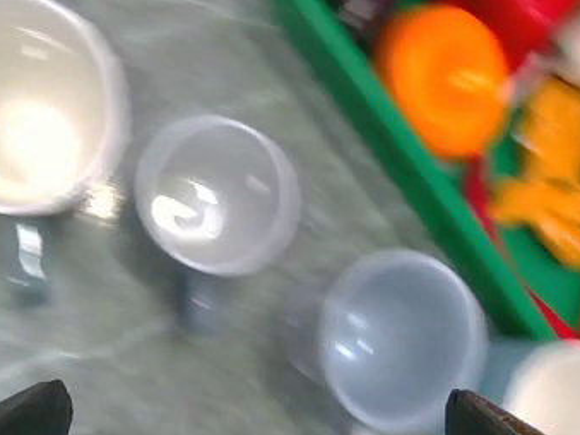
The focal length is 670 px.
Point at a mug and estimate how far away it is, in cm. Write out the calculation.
Pixel: (389, 334)
Endpoints: (353, 264), (430, 432)
Span in pixels = √((430 - 353)² + (432 - 264)²) = 185 px
True span ≈ 9.2 cm
Distance = focal length · true span / span in pixels = 670 · 9.2 / 185 = 33.3 cm
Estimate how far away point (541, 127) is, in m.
0.428
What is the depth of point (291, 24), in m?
0.368
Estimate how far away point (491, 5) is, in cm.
37.5
